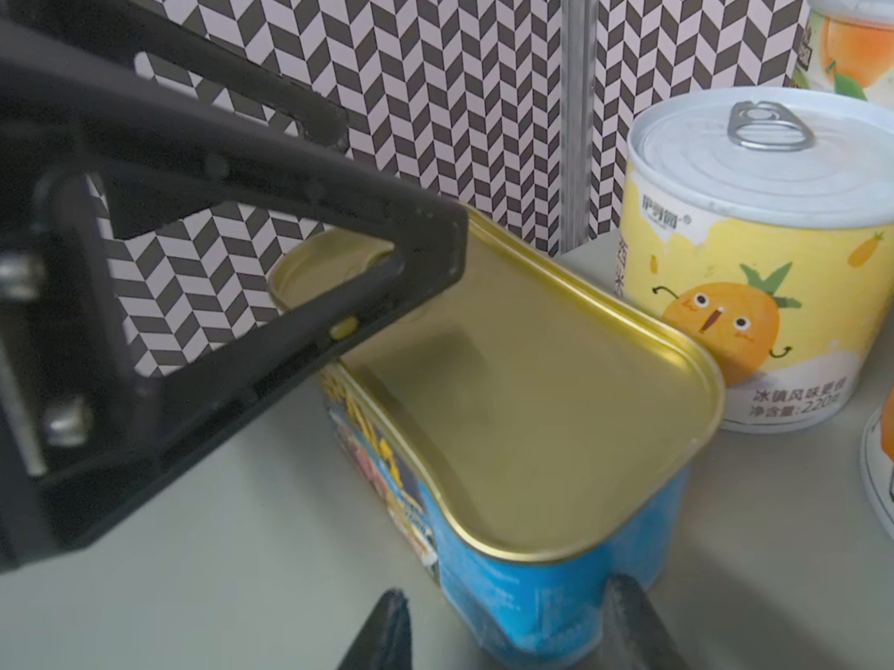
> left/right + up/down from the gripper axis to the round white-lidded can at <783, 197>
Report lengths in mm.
In the gripper's frame, pointing the fingers straight at the round white-lidded can at <783, 197> calls for a shift of 67 mm to the right and 57 mm up.
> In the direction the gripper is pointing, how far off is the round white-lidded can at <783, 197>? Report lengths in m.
Close to 0.059 m.
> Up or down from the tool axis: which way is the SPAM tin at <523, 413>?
To aim directly at the SPAM tin at <523, 413>, the end effector must shift, in its own frame, up.
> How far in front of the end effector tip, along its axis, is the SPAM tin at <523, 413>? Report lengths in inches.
1.0 in in the pointing direction.
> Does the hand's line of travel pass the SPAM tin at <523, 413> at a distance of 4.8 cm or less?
yes
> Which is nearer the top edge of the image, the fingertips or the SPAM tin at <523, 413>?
The SPAM tin at <523, 413> is closer to the top edge than the fingertips.
